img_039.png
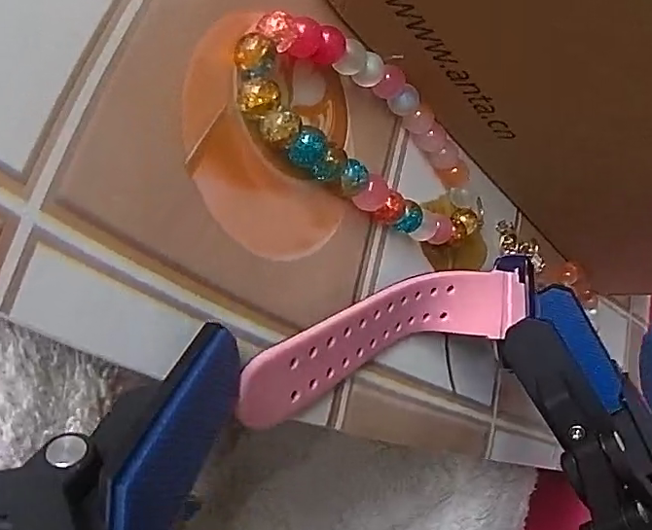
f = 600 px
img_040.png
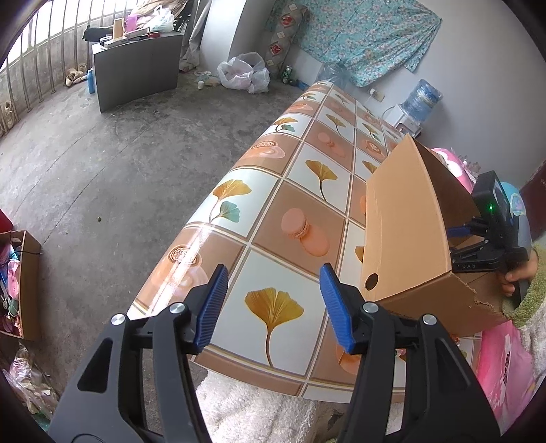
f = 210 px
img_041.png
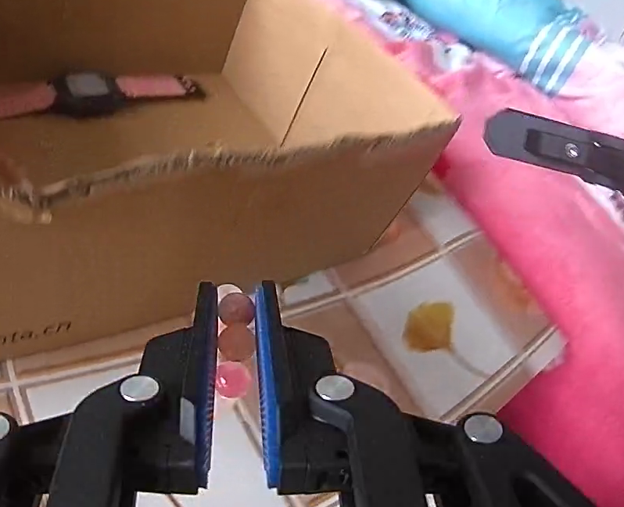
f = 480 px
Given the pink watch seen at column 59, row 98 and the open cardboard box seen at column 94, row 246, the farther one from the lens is the pink watch.
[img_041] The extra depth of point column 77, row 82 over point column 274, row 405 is 20.4 centimeters.
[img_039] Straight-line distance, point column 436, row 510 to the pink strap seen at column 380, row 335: 14.6 centimeters.
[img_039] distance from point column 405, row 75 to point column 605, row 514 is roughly 13.6 centimeters
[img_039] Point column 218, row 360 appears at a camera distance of 10.4 centimeters.
